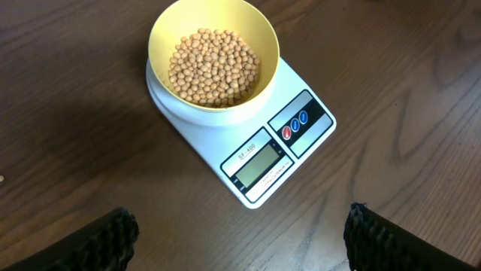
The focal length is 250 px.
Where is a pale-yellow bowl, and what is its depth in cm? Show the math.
Location: (233, 15)
Opposite edges: (149, 56), (279, 56)
Size in pixels = 279 - 149 = 130 px
Real size ~ 11.9 cm
Distance from the camera = focal length * real size / size in pixels = 250 * 11.9 / 130 = 22.9 cm
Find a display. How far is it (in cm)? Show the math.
Location: (266, 157)
Opposite edges: (240, 182), (273, 150)
Size in pixels = sqrt((273 - 240)**2 + (182 - 150)**2) = 46 px
Real size ~ 5.1 cm
Distance from the camera = focal length * real size / size in pixels = 250 * 5.1 / 46 = 27.7 cm
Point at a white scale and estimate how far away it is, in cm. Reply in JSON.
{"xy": [254, 145], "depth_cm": 27.0}
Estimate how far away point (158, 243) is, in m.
0.252
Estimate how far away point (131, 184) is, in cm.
26.2
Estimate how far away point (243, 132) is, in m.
0.270
